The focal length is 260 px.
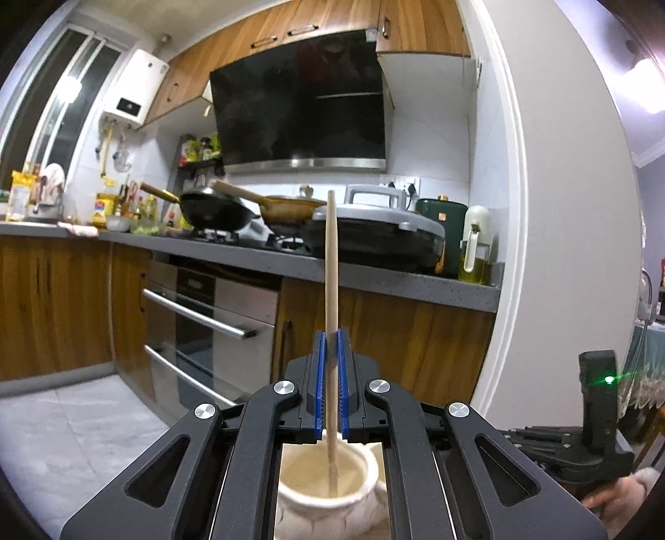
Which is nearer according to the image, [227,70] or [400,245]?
[400,245]

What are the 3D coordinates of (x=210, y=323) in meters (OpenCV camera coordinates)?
(-0.298, 0.119, 0.570)

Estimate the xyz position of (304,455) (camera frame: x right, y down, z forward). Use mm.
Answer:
(-23, 145, 168)

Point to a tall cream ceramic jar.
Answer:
(328,490)

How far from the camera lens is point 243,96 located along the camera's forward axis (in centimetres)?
95.0

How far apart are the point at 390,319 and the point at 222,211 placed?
2.719 ft

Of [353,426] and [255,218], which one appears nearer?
[353,426]

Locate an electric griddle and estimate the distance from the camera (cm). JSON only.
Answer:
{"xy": [374, 232], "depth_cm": 43.6}

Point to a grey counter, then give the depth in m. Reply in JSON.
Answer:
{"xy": [374, 273], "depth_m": 0.450}

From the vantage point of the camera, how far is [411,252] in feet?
1.467

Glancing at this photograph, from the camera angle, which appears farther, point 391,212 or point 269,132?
point 269,132

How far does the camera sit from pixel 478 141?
26.62 inches

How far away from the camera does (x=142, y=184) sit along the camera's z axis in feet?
2.385

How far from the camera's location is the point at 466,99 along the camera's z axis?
2.498ft

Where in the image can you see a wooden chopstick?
[331,265]

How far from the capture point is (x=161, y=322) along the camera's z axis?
0.728 metres

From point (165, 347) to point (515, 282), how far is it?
97.3 cm

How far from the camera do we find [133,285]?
80.8cm

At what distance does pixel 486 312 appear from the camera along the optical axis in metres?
0.400

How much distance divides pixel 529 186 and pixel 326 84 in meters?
0.890

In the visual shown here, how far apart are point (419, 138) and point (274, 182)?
0.730m
